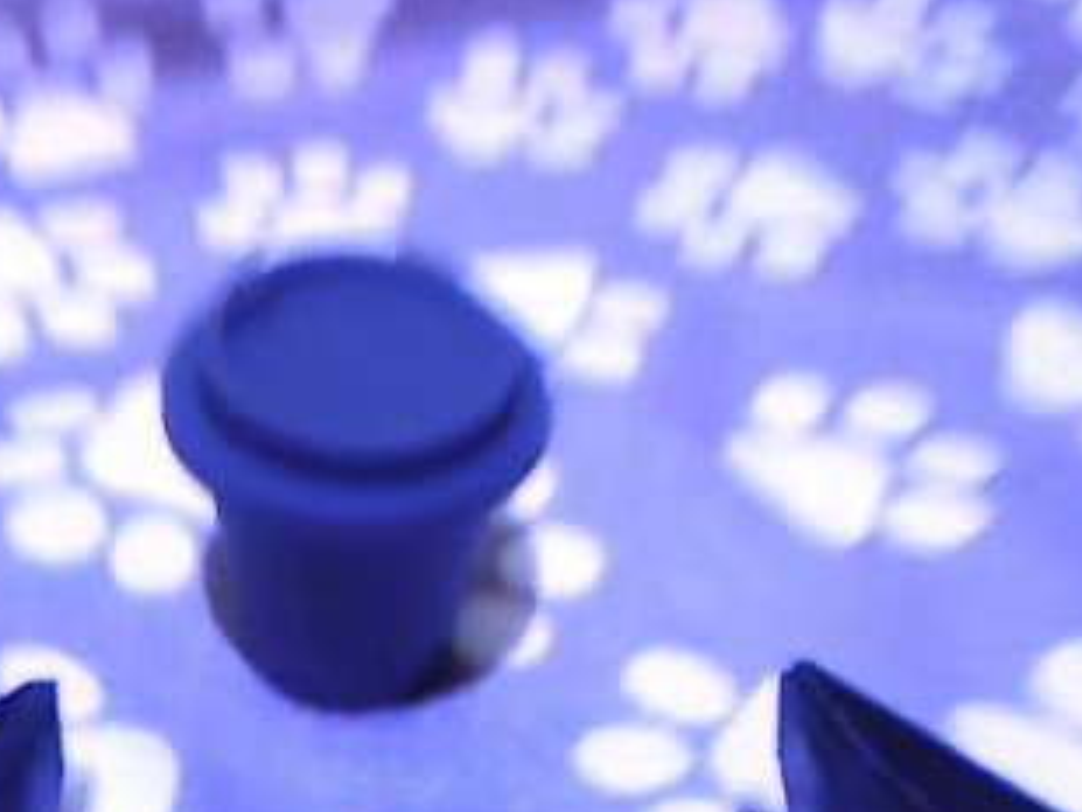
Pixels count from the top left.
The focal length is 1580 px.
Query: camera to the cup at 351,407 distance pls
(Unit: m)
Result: 0.139
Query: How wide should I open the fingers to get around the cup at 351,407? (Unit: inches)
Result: 1.2
